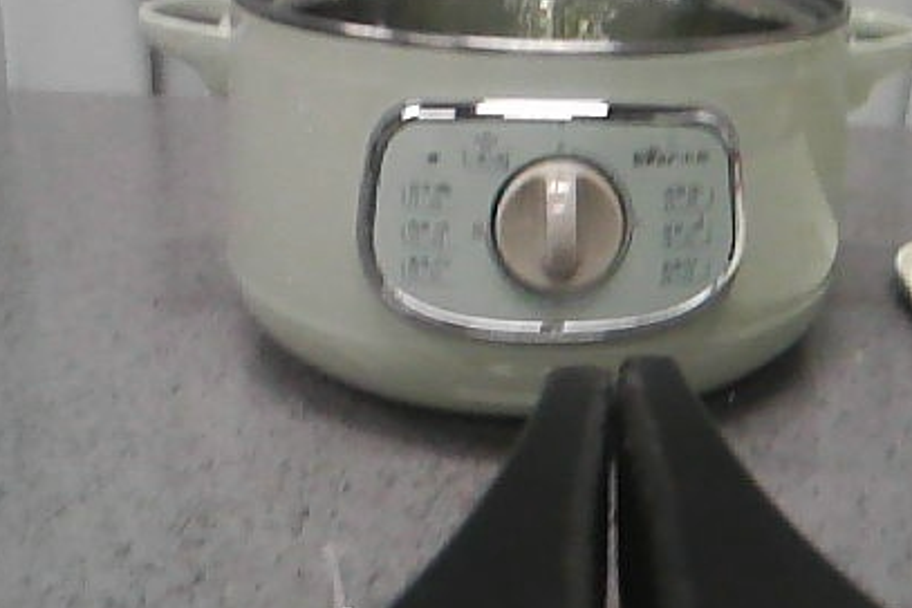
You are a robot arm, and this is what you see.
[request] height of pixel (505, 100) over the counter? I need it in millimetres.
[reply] 121 millimeters
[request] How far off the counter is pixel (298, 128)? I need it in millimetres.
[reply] 104 millimeters
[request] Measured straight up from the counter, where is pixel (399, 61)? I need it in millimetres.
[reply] 130 millimeters
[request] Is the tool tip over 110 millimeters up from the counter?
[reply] Yes
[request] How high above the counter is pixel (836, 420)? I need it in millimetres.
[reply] 0 millimeters
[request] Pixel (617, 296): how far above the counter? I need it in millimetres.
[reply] 62 millimeters
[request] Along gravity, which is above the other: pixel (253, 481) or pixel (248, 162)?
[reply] Pixel (248, 162)
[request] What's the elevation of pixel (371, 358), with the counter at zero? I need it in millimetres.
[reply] 32 millimeters
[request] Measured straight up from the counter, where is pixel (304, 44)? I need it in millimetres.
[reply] 131 millimeters
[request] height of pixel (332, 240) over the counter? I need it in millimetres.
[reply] 70 millimeters
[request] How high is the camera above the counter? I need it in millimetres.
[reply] 204 millimeters
